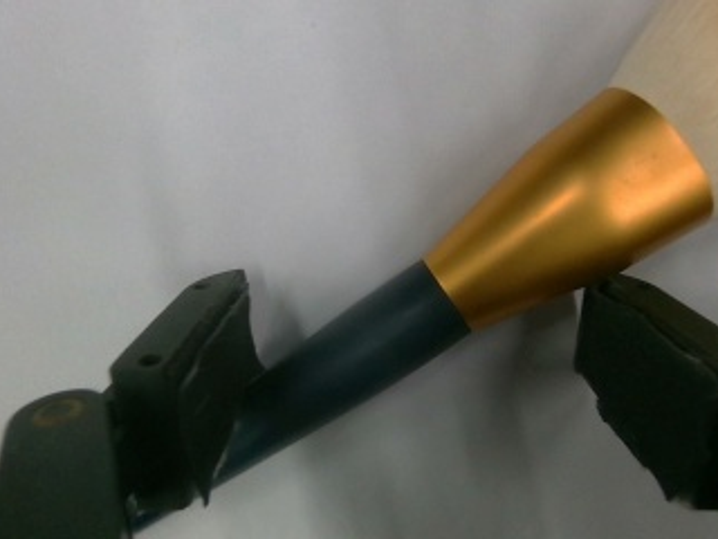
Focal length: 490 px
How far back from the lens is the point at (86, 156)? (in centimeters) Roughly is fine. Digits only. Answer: 10
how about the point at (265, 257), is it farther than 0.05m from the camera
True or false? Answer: true
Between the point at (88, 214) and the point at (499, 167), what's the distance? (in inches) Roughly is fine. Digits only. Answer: 3
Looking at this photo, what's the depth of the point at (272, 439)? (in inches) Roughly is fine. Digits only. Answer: 3
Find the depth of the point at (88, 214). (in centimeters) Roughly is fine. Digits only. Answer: 10
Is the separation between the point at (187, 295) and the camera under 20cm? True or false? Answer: true
